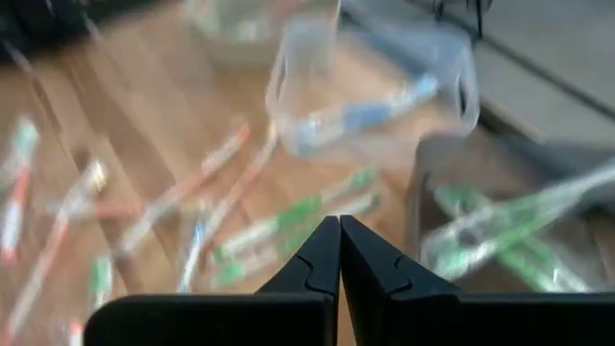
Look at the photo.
range to the spot at 155,280 (centimetres): 28.9
line length the spot at 11,290 to the spot at 243,275 (centimetres): 21.9
estimated depth of the spot at 55,301 (centimetres): 28.3
straight-line distance the spot at 55,301 to the spot at 155,280 (centimetres): 9.1
the spot at 107,64 distance from lens (centimetres): 45.1
